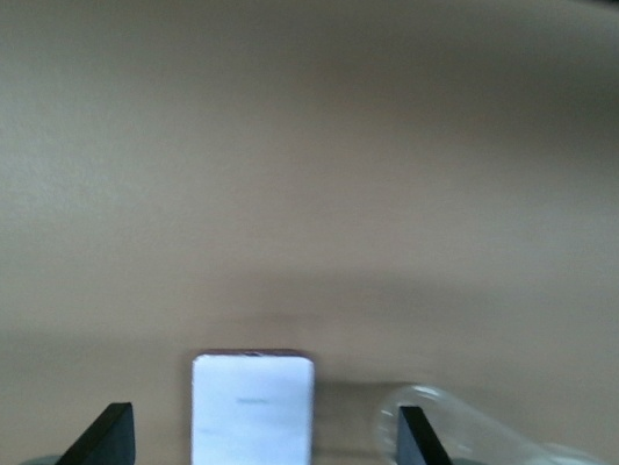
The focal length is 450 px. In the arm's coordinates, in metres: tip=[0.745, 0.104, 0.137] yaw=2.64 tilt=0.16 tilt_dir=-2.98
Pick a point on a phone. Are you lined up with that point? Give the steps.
Phone: at (251, 420)
Spot straight below the gripper: (256, 339)
Error right in the image ≈ -0.004 m
Error up in the image ≈ -0.049 m
Image right, in the arm's axes = (cos(yaw), sin(yaw)) = (cos(2.64), sin(2.64)) = (-0.877, 0.481)
Image up, in the arm's axes = (-sin(yaw), cos(yaw)) = (-0.481, -0.877)
Move = error right × image right + error up × image up = -0.004 × (-0.877, 0.481) + (-0.049) × (-0.481, -0.877) = (0.027, 0.041) m
Target = tip + move = (0.745, 0.104) + (0.027, 0.041) = (0.772, 0.145) m
Length of the move = √(0.027² + 0.041²) = 0.049 m
Lined up (within 0.02 m)? 0.049 ≥ 0.02, so no
